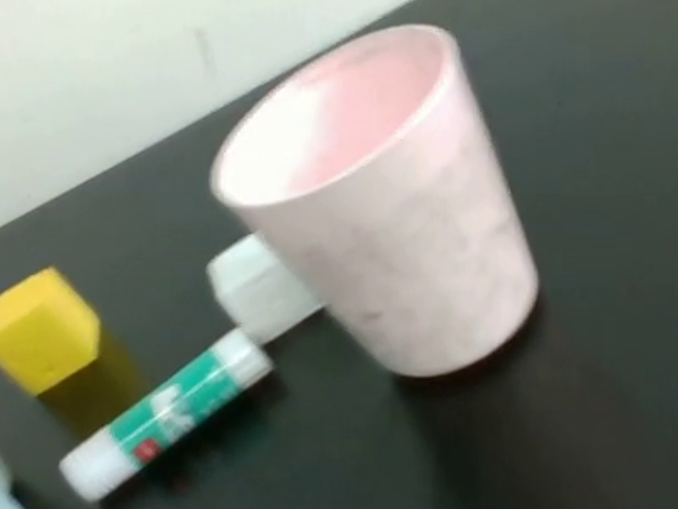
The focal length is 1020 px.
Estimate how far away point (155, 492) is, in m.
0.33
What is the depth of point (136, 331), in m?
0.42
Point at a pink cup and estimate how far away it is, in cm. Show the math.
Location: (378, 204)
Endpoints: (312, 290), (484, 124)
Apparent size = sqrt((484 - 312)^2 + (290 - 124)^2) = 239 px
Physical size: about 6.0 cm
Depth = focal length * physical size / apparent size = 1020 * 6.0 / 239 = 25.6 cm
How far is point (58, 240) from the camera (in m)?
0.54
